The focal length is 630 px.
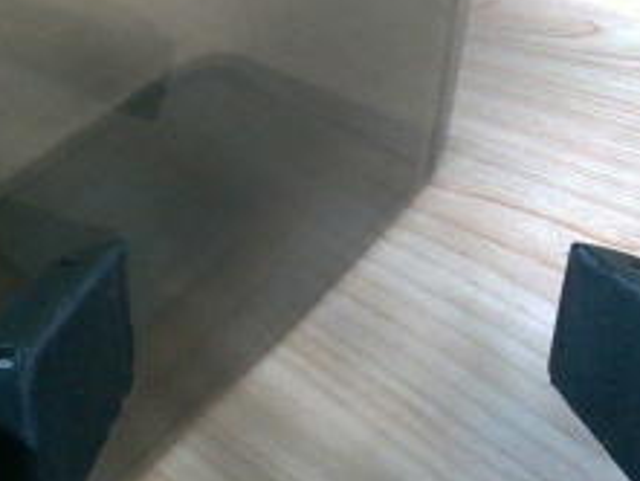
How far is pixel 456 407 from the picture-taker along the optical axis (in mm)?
147

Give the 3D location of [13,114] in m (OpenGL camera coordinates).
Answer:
(-0.035, 0.014, -0.070)

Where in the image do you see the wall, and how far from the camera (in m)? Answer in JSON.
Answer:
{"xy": [102, 169], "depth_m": 0.083}

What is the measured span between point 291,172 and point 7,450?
7.8 cm

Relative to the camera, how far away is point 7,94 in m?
0.069

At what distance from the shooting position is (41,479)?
0.210 feet

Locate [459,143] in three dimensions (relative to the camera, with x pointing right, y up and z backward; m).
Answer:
(0.044, 0.031, -0.206)

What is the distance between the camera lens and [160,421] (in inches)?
5.28

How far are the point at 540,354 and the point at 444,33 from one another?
84mm

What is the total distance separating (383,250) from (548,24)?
0.410 ft

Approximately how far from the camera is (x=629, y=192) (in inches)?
7.27

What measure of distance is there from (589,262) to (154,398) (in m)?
0.083

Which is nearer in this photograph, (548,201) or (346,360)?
(346,360)

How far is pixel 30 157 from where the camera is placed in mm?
74

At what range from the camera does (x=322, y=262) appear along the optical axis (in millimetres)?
165

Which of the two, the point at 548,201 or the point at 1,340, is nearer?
the point at 1,340

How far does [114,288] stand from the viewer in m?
0.085

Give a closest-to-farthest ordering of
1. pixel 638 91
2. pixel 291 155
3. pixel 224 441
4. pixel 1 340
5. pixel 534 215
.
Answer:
pixel 1 340 → pixel 291 155 → pixel 224 441 → pixel 534 215 → pixel 638 91
